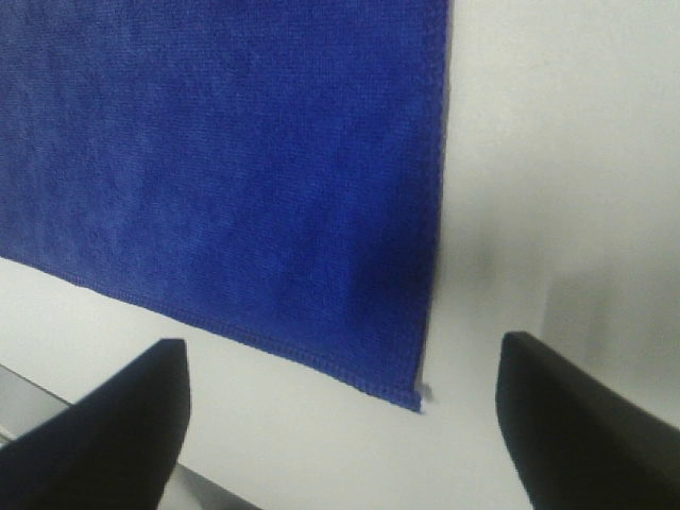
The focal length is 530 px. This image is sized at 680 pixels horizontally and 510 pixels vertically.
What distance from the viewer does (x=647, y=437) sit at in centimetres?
7.7

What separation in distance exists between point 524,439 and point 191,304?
0.135m

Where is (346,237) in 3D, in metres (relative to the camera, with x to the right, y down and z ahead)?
(0.002, 0.000, 0.161)

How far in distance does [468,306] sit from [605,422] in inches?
2.75

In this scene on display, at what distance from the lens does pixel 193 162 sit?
0.181 meters

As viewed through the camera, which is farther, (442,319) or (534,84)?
(442,319)

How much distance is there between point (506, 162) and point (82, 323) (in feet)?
0.667

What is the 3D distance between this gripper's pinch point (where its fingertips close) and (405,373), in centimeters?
5.0

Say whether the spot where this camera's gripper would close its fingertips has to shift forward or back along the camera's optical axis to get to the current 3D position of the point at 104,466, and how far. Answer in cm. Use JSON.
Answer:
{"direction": "back", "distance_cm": 4.0}

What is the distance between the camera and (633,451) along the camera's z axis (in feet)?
0.240

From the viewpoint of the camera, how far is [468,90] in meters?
0.135

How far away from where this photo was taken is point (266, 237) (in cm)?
17.5

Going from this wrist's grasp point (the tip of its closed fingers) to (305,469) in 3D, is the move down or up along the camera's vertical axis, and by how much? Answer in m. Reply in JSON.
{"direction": "down", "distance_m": 0.056}

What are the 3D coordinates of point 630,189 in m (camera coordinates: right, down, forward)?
(0.067, -0.011, 0.123)

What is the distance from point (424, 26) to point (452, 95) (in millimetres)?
18

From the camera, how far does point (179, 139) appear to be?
0.182 m

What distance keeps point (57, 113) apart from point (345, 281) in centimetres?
13.6

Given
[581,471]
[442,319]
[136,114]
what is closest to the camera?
[581,471]

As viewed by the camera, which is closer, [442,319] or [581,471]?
[581,471]

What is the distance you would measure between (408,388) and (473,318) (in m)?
0.033

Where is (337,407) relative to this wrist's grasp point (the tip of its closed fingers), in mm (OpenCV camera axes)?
(-1, 28, 64)

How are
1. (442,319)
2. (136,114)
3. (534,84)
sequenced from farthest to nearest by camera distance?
(136,114)
(442,319)
(534,84)

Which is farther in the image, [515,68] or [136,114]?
[136,114]

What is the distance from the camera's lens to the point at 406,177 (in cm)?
14.6

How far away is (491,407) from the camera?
0.509 ft

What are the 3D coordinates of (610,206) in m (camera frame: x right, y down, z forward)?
(0.064, -0.007, 0.126)

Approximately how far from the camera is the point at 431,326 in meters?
0.157
